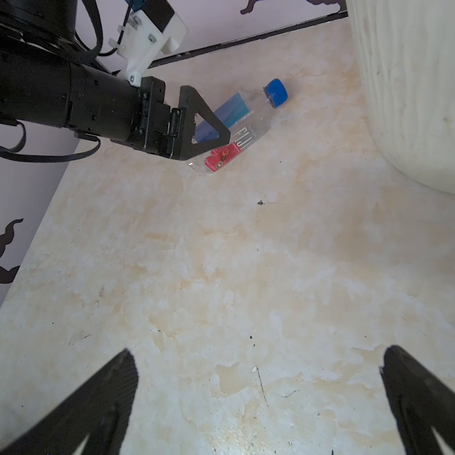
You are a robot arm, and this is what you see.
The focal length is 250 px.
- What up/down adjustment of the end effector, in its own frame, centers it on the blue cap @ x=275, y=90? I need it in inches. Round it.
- 3in up
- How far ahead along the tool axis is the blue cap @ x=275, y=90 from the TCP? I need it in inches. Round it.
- 12in
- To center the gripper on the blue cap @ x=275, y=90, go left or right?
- Right
